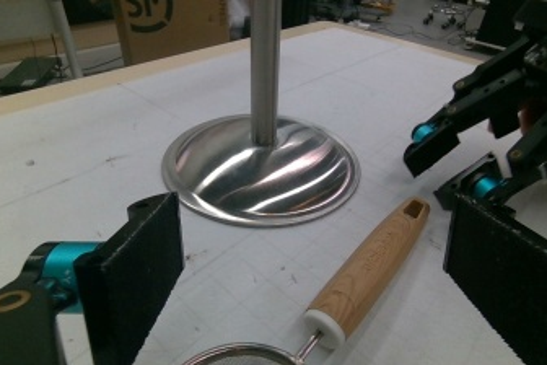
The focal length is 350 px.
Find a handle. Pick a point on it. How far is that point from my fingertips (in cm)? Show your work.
Where the fingertips would meet: pixel (310, 219), depth: about 11.4 cm
Handle: pixel (341, 305), depth: about 15.5 cm
Ahead = object depth - fingertip depth = 15.5 - 11.4 = 4.1 cm
Right of the fingertips: about 1.7 cm
Down from the fingertips: about 4.1 cm
Distance = sqrt(ahead^2 + right^2 + down^2) = sqrt(4.1^2 + 1.7^2 + 4.1^2) = 6.0 cm
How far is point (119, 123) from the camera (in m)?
0.308
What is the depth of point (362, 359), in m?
0.158
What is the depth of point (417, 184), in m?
0.264
